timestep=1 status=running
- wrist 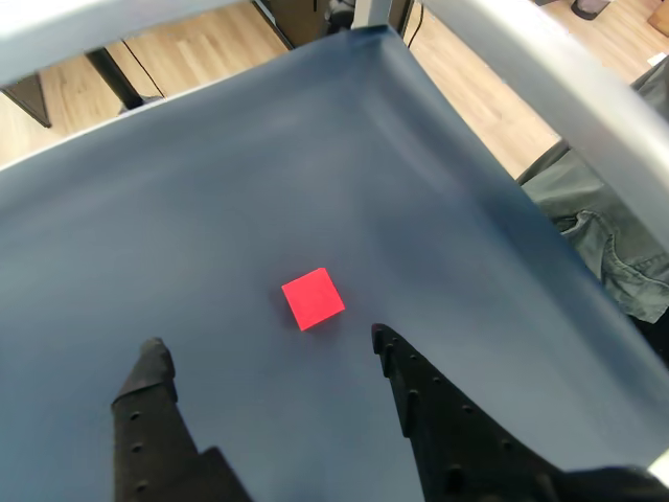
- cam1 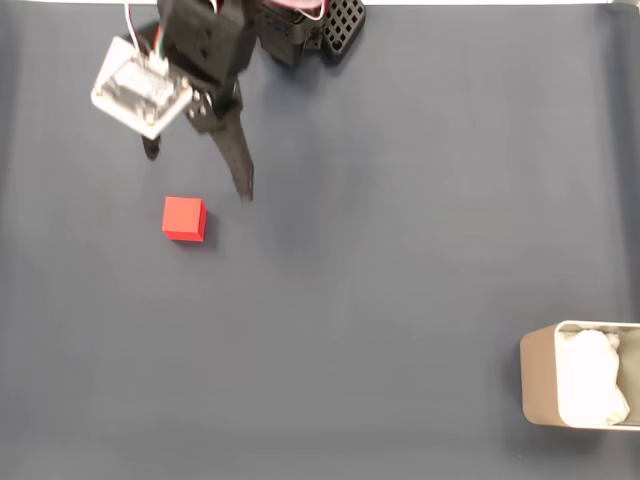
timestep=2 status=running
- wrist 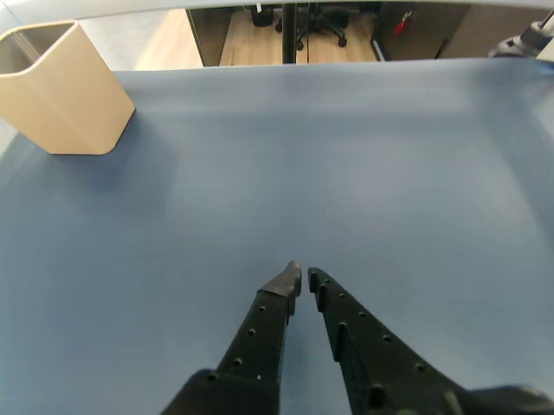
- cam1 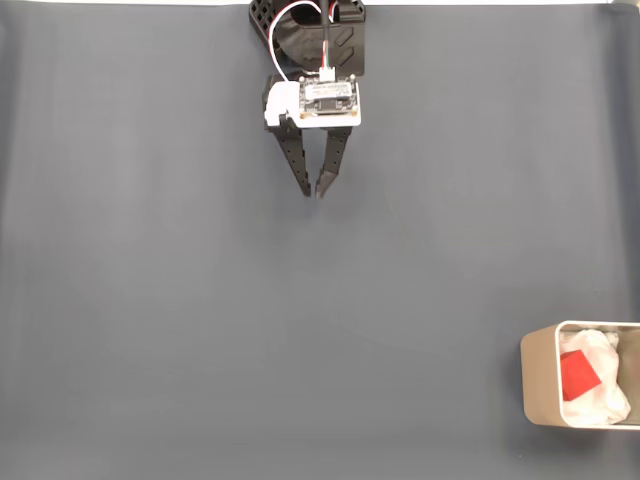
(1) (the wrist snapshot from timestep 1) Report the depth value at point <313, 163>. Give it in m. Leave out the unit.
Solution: 0.225
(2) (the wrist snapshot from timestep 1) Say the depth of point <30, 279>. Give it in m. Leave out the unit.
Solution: 0.196
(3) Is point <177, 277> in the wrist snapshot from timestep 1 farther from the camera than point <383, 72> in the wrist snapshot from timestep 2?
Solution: no
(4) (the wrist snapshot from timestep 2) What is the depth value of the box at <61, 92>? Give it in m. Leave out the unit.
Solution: 0.231
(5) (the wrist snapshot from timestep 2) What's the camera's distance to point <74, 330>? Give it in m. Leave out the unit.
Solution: 0.194
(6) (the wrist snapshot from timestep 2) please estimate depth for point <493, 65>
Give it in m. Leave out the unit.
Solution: 0.319
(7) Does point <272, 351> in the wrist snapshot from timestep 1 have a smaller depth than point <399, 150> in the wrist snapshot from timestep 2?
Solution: yes
